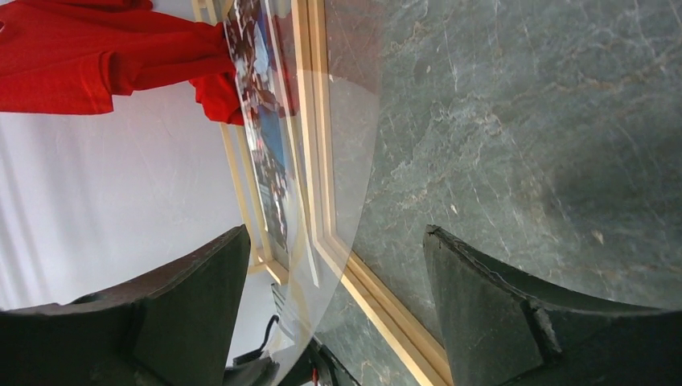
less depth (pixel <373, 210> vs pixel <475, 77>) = pixel <475, 77>
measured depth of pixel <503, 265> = 10cm
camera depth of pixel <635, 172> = 11cm
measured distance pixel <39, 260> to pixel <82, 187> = 16cm
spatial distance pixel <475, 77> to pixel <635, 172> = 7cm
